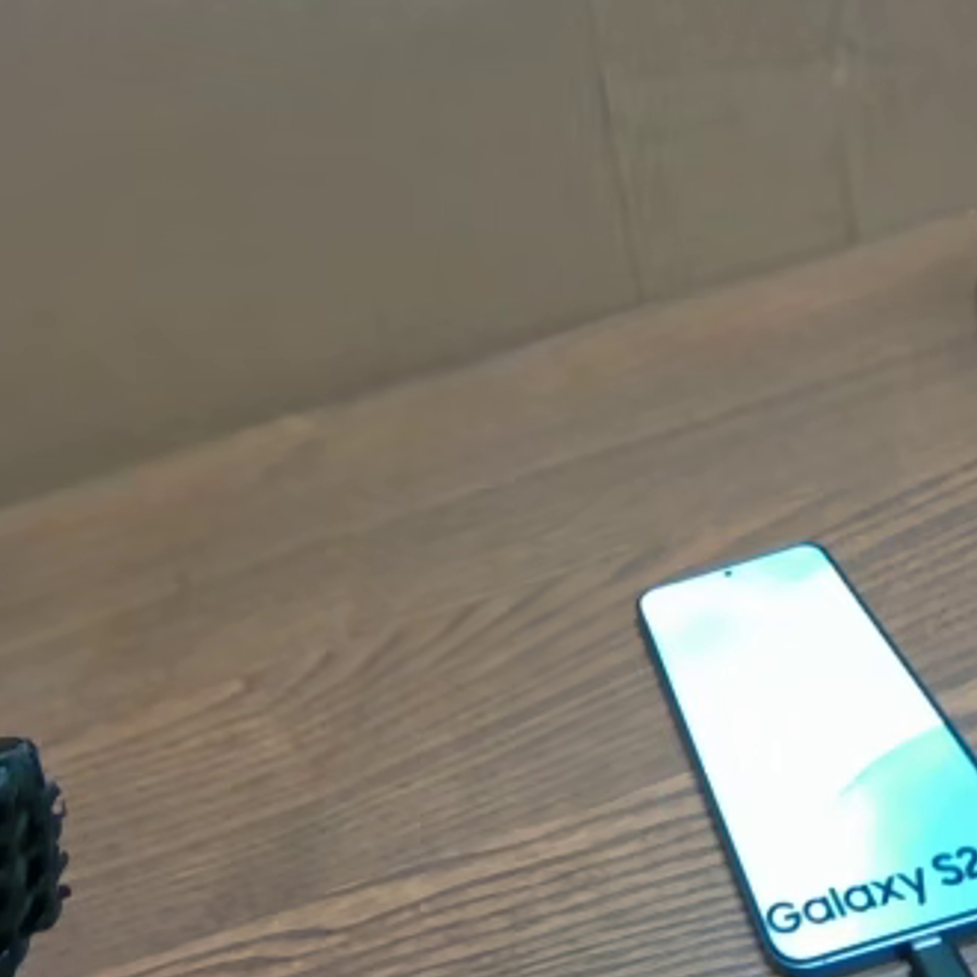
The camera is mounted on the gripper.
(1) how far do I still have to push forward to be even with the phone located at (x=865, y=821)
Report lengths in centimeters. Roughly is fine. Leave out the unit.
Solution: 12
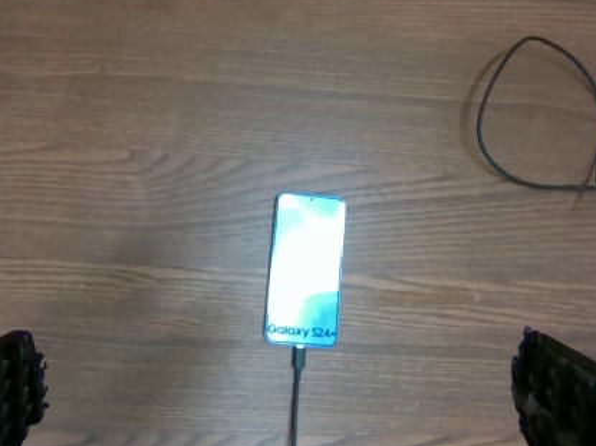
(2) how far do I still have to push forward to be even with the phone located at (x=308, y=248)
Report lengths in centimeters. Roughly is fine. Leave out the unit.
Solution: 35
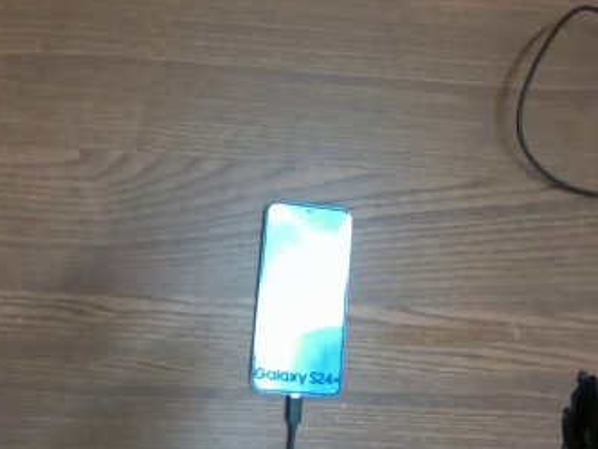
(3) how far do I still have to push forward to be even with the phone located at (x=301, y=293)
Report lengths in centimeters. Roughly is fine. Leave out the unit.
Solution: 34
